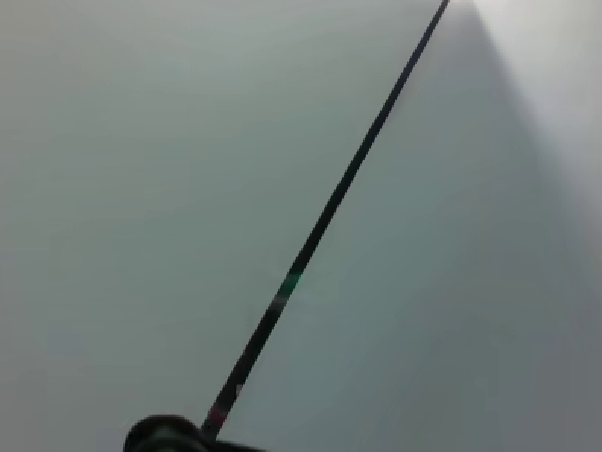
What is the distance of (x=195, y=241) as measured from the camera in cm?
82.6

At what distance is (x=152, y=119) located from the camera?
80.6 cm

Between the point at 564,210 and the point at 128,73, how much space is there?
379 millimetres

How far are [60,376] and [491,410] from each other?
33.9cm

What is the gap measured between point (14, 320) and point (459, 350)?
0.349 m

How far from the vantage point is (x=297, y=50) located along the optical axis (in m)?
0.908

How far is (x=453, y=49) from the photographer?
3.199 ft

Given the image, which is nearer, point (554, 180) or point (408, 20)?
point (554, 180)

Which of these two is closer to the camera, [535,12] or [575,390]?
[575,390]

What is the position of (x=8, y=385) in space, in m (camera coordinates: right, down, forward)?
(-0.229, 0.125, 0.712)

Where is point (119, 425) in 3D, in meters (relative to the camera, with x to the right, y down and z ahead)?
(-0.154, 0.169, 0.772)

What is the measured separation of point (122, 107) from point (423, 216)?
288mm

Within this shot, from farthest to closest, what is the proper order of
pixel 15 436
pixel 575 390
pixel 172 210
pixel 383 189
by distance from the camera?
pixel 383 189 → pixel 172 210 → pixel 15 436 → pixel 575 390

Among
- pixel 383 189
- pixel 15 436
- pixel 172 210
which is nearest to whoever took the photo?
pixel 15 436

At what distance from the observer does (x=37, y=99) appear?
2.428 feet

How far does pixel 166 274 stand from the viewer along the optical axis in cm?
80.6

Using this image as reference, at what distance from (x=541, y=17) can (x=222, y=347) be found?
433 mm

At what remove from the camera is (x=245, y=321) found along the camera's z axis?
0.856 m

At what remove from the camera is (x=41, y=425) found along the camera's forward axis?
2.389 ft

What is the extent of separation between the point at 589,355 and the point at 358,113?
0.403m

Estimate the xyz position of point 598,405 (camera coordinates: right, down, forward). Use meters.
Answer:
(0.190, 0.115, 0.604)

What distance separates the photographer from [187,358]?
816 mm

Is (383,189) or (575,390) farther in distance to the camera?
(383,189)
